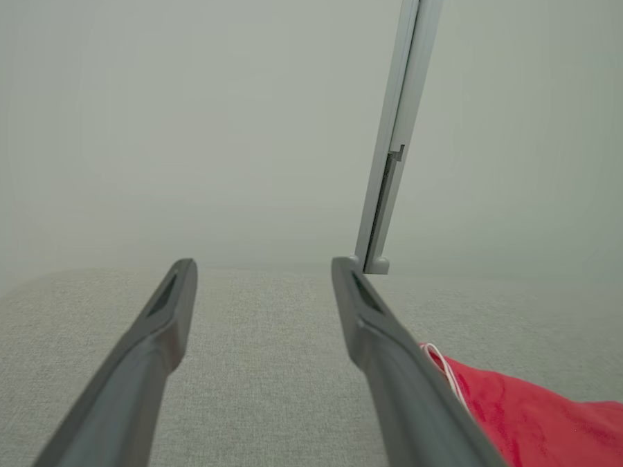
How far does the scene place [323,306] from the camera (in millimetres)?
399

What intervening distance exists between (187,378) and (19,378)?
0.144m

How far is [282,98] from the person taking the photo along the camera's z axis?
0.673 meters

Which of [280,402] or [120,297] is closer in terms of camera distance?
[280,402]

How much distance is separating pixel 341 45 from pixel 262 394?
2.062 feet

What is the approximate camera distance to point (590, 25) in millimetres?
696

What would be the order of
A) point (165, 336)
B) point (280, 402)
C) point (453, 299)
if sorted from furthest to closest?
point (453, 299)
point (280, 402)
point (165, 336)

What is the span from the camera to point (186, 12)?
587 millimetres

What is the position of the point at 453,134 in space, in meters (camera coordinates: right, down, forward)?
(0.299, -0.209, 0.750)

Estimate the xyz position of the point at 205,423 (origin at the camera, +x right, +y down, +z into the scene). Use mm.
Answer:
(-77, 141, 237)

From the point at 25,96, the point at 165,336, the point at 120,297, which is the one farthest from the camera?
the point at 25,96

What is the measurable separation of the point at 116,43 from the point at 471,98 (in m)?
0.701

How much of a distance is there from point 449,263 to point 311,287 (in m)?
0.554

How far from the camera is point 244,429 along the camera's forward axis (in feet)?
0.780

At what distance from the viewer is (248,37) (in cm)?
62.0

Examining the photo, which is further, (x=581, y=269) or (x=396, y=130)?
(x=581, y=269)

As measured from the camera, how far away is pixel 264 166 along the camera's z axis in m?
0.720

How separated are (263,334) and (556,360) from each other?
0.300 meters

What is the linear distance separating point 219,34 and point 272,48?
100 millimetres

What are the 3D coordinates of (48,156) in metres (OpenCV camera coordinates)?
(-0.545, -0.162, 0.640)

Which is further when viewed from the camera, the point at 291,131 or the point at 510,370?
the point at 291,131

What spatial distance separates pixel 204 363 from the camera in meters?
0.289

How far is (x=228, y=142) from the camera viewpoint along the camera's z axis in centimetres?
68.9
